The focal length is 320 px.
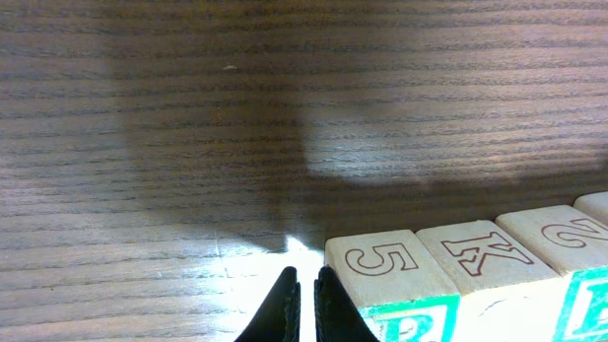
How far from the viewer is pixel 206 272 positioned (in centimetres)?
10.4

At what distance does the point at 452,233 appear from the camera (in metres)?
0.105

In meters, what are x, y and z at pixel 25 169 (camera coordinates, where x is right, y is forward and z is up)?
(-0.073, 0.083, 0.001)

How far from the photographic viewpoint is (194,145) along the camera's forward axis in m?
0.087

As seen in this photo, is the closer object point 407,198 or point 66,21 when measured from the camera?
point 66,21

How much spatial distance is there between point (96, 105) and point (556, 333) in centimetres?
14.0

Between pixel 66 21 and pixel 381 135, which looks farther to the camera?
pixel 381 135

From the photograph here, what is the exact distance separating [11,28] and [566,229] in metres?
0.159

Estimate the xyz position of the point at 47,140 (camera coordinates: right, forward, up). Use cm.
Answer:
(-6.6, 8.1, 0.8)

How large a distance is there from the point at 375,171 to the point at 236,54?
52mm

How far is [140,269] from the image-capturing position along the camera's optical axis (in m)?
0.100

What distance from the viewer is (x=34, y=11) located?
71mm

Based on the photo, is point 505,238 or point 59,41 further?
point 505,238

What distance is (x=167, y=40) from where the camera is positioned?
76 millimetres

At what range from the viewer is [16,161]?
8.2 cm

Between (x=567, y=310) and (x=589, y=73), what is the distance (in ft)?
0.229

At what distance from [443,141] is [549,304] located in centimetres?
5.3

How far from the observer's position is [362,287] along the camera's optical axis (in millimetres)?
84

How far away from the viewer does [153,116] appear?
0.083 m

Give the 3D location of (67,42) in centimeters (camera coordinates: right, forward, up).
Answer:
(-5.5, 7.4, 3.0)

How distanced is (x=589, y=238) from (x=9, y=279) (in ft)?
0.573
